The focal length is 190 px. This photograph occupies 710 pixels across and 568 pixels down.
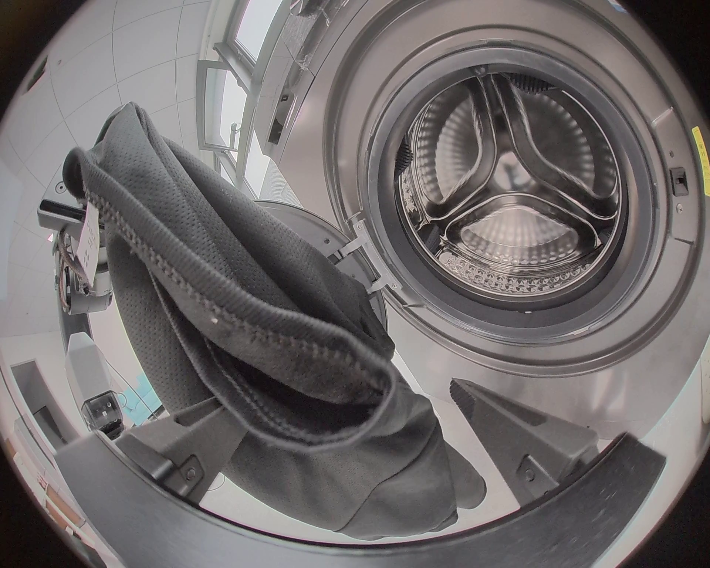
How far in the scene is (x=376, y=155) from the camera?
0.633 ft

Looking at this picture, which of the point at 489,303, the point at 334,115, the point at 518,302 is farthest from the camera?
the point at 489,303

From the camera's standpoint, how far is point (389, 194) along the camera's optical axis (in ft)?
0.834

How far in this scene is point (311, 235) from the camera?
27.0cm

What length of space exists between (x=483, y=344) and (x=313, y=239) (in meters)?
0.299

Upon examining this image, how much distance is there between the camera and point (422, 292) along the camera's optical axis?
283 millimetres

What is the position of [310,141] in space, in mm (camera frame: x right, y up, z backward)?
(-66, 207, -236)

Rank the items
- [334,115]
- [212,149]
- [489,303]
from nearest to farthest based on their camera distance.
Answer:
1. [334,115]
2. [489,303]
3. [212,149]

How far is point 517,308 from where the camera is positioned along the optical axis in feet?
0.765

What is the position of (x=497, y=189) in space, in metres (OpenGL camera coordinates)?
(0.310, 0.204, -0.333)

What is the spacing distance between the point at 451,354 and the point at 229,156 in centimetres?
328.1

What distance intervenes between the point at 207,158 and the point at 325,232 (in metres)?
3.711

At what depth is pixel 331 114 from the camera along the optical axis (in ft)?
0.620

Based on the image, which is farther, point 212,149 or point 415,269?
point 212,149

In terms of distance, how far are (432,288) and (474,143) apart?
33.0 cm

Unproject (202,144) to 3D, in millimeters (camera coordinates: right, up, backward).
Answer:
(-2069, 1880, -1779)

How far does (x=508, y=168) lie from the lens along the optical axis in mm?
286

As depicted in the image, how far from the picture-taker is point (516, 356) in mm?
213

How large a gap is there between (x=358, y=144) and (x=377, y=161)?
0.037 meters

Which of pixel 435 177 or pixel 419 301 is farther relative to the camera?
pixel 435 177

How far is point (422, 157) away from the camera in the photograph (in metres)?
0.412

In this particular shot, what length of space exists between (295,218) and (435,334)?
0.976ft
